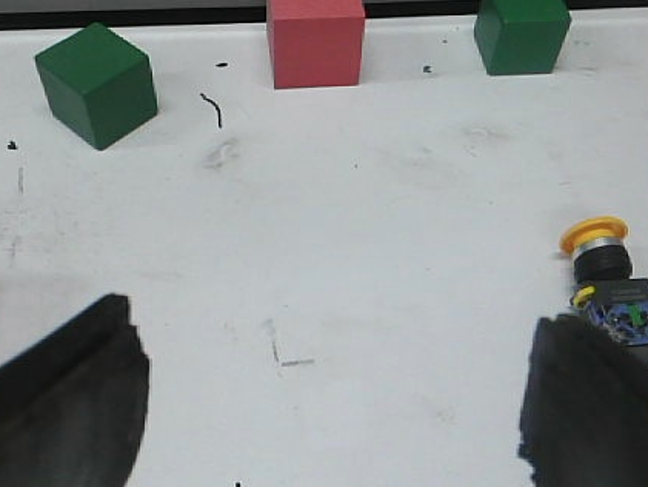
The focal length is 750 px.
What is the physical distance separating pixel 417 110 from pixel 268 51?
0.372 ft

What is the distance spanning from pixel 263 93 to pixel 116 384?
1.399 feet

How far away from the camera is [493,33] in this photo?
51.2 cm

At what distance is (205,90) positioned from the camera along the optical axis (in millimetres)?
511

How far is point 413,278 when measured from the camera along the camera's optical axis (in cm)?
43.0

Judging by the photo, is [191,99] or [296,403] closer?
[296,403]

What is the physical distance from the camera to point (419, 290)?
16.76 inches

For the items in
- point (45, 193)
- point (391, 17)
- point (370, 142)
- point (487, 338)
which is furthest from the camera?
point (391, 17)

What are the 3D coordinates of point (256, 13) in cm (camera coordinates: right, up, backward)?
(-5.1, 17.2, -55.5)

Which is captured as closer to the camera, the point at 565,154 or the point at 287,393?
the point at 287,393

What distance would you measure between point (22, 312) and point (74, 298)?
0.086ft

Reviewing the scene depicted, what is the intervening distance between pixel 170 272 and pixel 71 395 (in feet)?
1.119

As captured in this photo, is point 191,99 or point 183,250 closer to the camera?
point 183,250

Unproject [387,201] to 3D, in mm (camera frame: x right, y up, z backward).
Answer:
(39, 26, -462)

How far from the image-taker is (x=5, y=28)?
539mm

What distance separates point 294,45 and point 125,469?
0.406m

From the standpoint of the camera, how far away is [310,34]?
0.476m

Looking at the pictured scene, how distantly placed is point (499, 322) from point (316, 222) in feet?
0.395

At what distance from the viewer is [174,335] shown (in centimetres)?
40.4

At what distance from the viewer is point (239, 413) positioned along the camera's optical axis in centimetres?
38.0

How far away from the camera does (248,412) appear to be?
15.01 inches

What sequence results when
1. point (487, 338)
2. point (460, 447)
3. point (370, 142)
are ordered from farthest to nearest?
point (370, 142) > point (487, 338) > point (460, 447)

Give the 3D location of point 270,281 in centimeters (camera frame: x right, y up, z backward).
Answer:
(-3.0, -2.1, -42.5)
